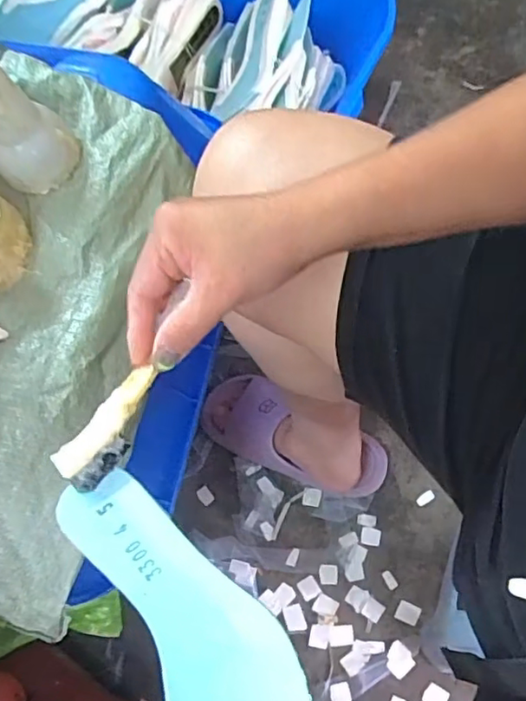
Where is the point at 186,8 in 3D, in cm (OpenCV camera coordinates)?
(-10.2, -46.9, 92.9)

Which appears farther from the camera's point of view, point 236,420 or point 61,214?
point 236,420

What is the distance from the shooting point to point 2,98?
1.614 feet

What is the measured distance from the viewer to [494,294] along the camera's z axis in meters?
0.401

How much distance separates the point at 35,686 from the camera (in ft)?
2.232

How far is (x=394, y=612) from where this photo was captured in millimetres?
742

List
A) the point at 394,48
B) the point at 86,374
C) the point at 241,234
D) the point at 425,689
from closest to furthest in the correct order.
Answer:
the point at 241,234
the point at 86,374
the point at 425,689
the point at 394,48

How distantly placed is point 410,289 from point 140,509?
234mm

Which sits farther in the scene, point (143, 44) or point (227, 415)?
point (143, 44)

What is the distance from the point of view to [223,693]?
28.7 centimetres

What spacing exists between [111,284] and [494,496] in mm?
345

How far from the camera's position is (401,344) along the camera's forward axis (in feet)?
1.419

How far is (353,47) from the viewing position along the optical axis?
0.961 metres

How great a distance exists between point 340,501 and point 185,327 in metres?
0.543

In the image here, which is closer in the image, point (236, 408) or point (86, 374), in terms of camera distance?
point (86, 374)

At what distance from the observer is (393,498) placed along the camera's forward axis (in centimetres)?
79.9

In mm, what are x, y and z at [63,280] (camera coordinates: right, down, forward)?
(-164, -54, 519)

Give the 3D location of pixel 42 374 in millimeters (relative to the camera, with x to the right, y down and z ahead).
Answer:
(-175, 23, 490)

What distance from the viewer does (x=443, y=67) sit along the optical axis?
1.079 metres

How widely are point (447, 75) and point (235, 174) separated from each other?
767mm

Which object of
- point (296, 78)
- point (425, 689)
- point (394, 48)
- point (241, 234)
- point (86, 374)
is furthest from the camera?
point (394, 48)

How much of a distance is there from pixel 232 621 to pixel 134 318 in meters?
0.182

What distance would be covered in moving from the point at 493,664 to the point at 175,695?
0.629 ft
